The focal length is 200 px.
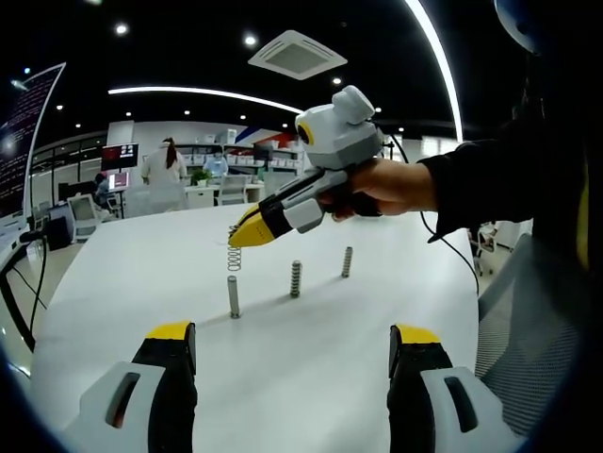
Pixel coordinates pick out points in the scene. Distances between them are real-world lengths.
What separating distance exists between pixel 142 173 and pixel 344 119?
2572 millimetres

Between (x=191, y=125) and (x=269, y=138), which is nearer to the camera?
(x=191, y=125)

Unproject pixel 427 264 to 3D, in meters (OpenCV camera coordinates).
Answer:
(0.328, 0.078, 0.422)

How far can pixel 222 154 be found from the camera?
487.0 cm

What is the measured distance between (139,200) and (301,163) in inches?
234.64

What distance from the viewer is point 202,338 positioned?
19.2 centimetres

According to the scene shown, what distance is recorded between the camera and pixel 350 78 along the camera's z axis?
277.6 cm

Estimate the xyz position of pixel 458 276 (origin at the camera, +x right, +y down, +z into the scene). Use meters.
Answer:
(0.388, 0.101, 0.356)

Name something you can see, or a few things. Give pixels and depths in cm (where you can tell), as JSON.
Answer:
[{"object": "bare pin", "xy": [234, 296], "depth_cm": 22.9}, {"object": "small spring", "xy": [234, 258]}]

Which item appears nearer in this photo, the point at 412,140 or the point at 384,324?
the point at 384,324

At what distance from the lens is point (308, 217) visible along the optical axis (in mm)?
177

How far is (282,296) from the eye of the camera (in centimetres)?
29.6

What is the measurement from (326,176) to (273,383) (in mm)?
205

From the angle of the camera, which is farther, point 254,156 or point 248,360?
point 254,156

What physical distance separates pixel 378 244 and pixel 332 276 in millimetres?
272

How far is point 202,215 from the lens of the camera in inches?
33.13

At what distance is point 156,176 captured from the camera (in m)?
1.812

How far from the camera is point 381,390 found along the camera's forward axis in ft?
0.442
